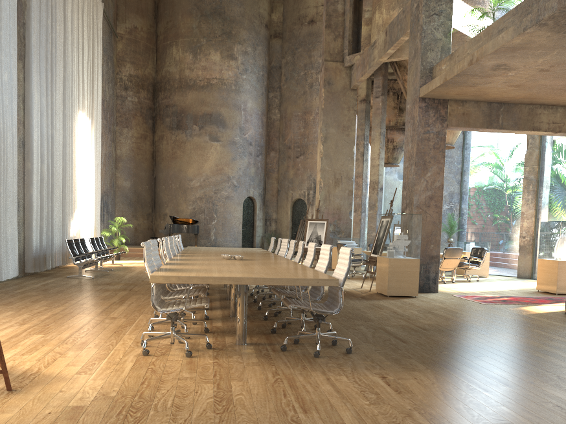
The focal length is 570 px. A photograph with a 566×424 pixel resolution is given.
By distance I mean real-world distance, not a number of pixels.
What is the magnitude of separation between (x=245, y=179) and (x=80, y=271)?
43.3ft

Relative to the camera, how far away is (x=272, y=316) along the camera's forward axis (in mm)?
7602

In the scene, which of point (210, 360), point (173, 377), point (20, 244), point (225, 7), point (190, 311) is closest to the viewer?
point (173, 377)

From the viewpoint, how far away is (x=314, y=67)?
2531cm

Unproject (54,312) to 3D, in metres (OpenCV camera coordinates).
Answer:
(-2.99, 1.32, 7.35)

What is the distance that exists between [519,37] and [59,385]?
718cm

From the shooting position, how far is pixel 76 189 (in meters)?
16.3

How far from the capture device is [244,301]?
5631 millimetres

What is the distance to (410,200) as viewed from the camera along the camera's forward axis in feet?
38.1

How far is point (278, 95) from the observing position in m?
26.7

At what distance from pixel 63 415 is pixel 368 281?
10.9 meters

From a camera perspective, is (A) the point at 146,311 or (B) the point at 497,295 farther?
(B) the point at 497,295

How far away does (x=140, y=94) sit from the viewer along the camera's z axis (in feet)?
81.7

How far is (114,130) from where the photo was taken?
78.2 feet

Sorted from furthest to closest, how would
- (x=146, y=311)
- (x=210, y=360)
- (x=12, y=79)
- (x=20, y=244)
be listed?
(x=20, y=244) → (x=12, y=79) → (x=146, y=311) → (x=210, y=360)

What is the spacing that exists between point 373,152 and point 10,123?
10.4 meters

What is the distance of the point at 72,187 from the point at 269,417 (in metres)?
13.7

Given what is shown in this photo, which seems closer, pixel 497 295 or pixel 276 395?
pixel 276 395

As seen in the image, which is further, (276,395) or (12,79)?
(12,79)

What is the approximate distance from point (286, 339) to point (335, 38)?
14.8 metres

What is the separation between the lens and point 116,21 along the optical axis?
79.5 ft

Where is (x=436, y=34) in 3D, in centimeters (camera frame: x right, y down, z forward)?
(299, -343, 1156)

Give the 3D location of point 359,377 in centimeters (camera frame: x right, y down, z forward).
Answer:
(62, 133, 448)
